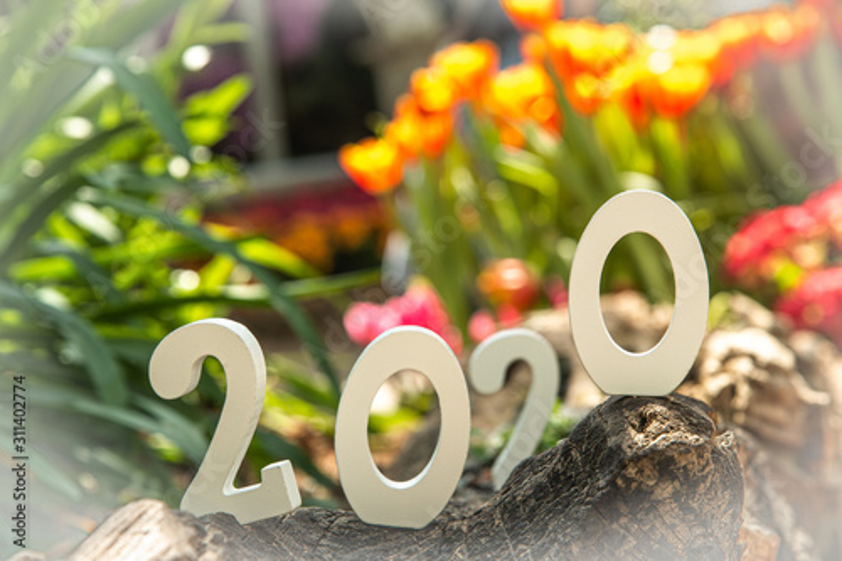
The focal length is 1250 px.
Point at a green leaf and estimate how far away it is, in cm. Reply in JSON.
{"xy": [253, 267], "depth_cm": 78.1}
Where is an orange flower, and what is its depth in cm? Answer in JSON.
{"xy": [586, 46], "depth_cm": 95.9}
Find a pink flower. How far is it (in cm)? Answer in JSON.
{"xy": [401, 314], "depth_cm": 92.7}
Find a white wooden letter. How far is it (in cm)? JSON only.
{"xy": [231, 422], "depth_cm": 54.2}
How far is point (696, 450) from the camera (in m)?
0.505
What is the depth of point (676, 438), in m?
0.505
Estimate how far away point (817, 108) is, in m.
1.091
